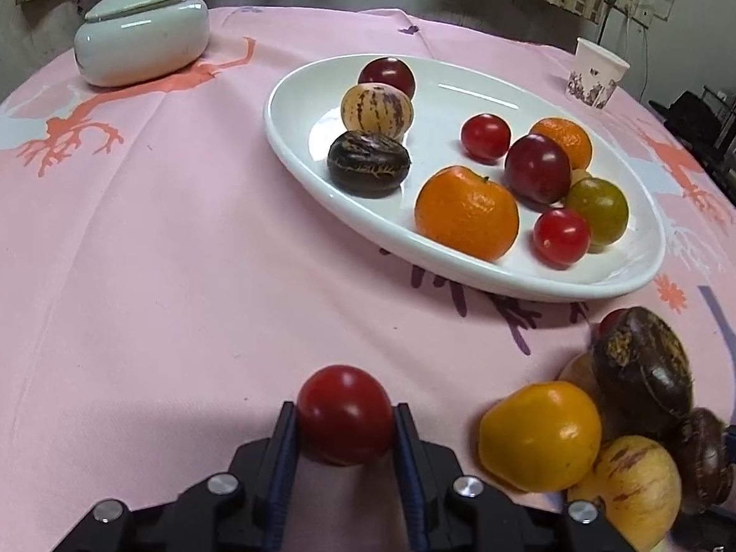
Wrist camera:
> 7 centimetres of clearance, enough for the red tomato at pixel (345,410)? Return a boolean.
true
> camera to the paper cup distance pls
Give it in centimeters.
30
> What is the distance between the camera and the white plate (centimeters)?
21
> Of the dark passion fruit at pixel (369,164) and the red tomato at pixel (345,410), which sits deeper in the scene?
dark passion fruit
